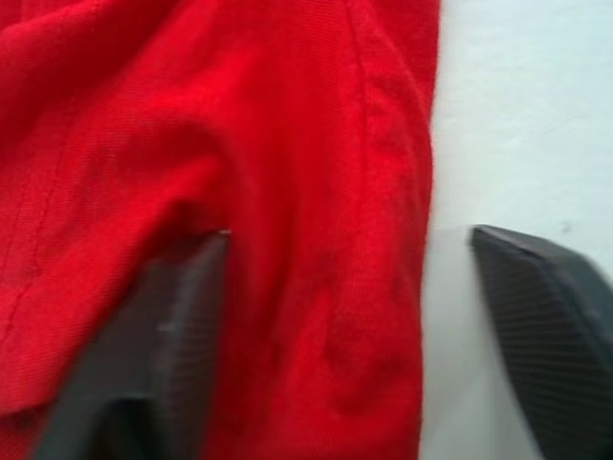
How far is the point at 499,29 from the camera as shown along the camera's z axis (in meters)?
0.105

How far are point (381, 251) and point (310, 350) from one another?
0.072 ft

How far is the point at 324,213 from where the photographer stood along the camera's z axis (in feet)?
0.292

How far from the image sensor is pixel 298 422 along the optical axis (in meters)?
0.092

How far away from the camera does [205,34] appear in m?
0.093

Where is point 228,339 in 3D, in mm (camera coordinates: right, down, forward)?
(-14, 20, 90)

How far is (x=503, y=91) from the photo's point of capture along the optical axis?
10.5cm

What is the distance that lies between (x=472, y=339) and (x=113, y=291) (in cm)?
6.4

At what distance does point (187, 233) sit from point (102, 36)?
0.137 feet

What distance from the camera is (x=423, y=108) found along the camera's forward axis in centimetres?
9.4

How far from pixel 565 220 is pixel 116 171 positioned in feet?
0.298

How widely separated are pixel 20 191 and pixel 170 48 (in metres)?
0.039

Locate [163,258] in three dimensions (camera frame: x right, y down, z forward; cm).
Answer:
(-2.2, 0.4, 7.4)

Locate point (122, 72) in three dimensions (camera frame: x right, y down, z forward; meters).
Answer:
(-0.035, -0.030, 0.091)

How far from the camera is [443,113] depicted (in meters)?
0.103

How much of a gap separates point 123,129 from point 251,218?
1.14 inches

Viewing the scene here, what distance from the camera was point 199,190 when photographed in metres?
0.088

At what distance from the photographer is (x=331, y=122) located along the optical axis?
8.9cm
